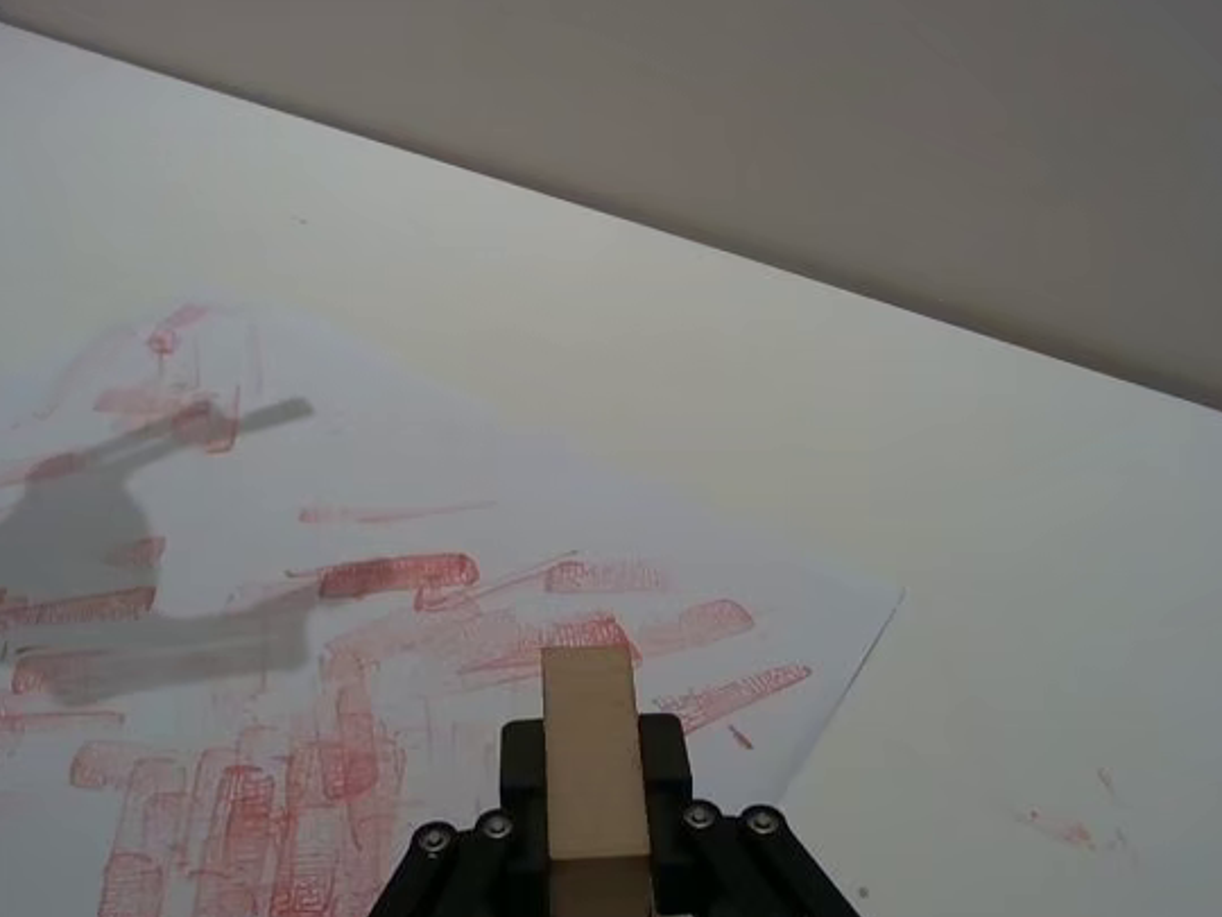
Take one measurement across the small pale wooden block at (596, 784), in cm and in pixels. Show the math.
Physical size: about 1.7 cm
Opposite edges: (544, 787), (643, 783)
Size in the image = sqrt((643 - 544)^2 + (787 - 783)^2) = 99 px
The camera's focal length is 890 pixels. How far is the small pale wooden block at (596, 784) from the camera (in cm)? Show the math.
Distance = focal length * physical size / size in the image = 890 * 1.7 / 99 = 15.3 cm
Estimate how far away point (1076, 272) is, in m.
0.312
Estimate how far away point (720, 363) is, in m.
0.311
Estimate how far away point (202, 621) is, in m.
0.224
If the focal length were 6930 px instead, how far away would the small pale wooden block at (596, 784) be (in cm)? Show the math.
Distance = focal length * physical size / size in the image = 6930 * 1.7 / 99 = 119.0 cm
